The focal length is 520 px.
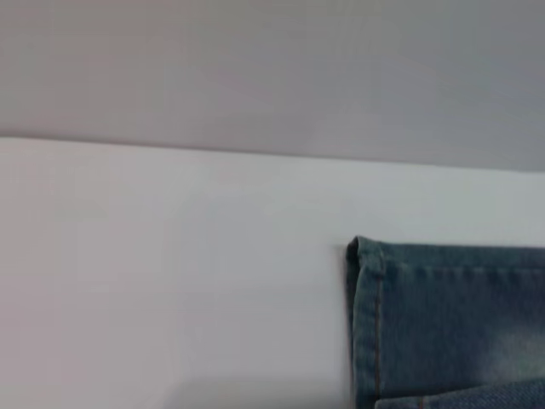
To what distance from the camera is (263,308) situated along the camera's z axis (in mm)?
341

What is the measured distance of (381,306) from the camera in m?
0.357

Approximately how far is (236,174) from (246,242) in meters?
0.070

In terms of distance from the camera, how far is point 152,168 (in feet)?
1.360

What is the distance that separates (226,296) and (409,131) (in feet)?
0.643

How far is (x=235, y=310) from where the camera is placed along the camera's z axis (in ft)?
1.108

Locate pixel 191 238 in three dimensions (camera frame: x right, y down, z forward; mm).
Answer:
(-54, 23, 373)

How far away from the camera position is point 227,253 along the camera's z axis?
0.368 meters

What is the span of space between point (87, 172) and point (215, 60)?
5.48 inches

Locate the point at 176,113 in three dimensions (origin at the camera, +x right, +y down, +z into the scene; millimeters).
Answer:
(-69, -71, 395)

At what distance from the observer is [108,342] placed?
31.3 cm

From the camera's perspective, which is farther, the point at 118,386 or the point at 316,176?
the point at 316,176

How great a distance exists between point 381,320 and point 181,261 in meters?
0.141

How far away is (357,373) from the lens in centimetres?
32.3

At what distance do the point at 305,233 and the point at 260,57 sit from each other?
0.131 m

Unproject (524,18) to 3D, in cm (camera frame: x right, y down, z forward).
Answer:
(16.5, -12.1, 33.5)

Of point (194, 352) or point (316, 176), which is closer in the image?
point (194, 352)

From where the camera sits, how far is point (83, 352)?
30.7cm

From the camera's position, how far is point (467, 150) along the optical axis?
16.95 inches

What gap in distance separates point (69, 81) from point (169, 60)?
0.247ft
